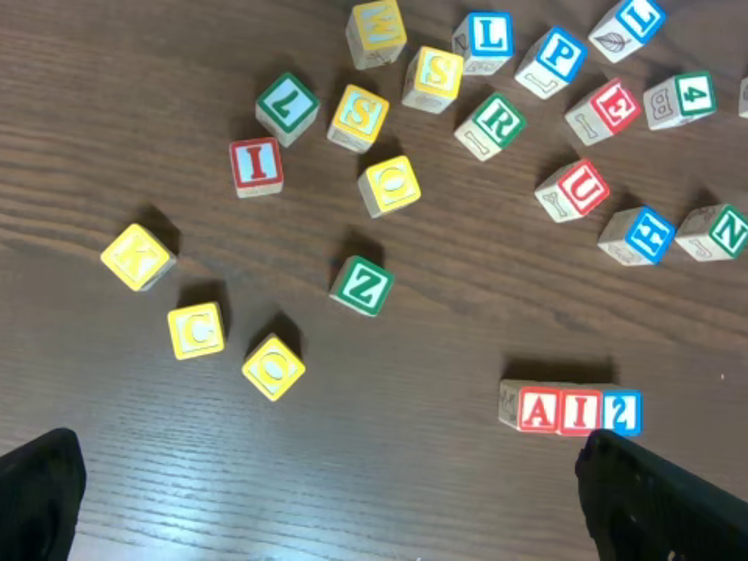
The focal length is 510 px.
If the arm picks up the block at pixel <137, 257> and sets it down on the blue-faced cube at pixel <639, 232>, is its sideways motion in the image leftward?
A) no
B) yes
A
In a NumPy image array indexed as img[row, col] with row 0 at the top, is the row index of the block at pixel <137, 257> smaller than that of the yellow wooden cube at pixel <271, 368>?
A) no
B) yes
B
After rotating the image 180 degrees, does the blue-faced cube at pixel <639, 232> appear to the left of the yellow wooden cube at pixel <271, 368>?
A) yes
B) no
A
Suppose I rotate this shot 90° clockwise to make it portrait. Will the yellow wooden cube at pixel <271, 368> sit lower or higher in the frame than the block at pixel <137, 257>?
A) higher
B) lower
B
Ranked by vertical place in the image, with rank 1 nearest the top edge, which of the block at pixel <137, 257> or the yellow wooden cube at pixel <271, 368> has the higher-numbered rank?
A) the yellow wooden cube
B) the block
A
